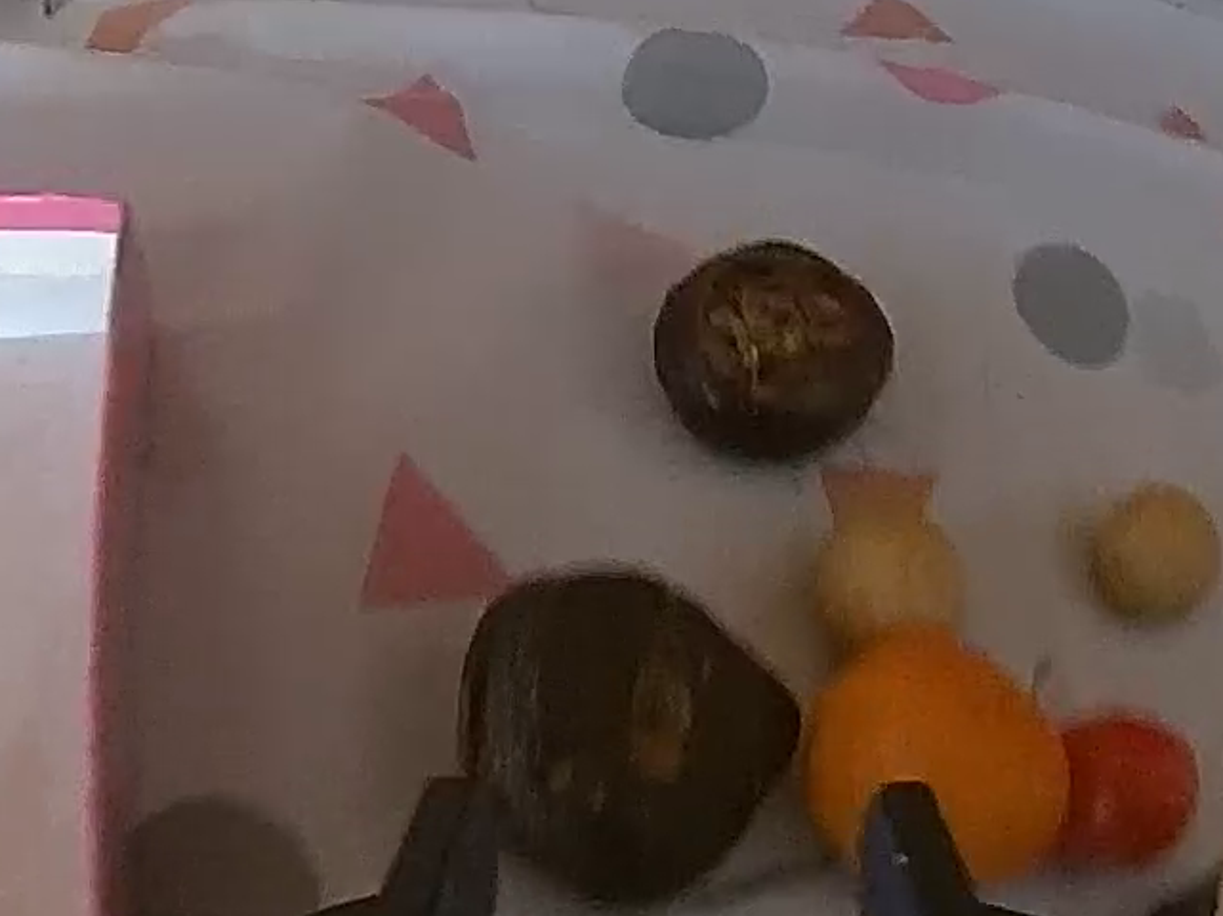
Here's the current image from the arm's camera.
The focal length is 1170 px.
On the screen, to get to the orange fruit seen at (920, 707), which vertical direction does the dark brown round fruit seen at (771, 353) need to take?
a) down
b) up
a) down
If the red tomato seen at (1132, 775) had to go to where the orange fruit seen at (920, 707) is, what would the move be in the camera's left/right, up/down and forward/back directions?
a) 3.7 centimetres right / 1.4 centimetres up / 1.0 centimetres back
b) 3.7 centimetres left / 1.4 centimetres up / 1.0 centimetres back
b) 3.7 centimetres left / 1.4 centimetres up / 1.0 centimetres back
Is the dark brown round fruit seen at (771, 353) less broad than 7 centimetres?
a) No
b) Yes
b) Yes
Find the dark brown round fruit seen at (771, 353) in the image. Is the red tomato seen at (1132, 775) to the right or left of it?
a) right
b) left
a) right
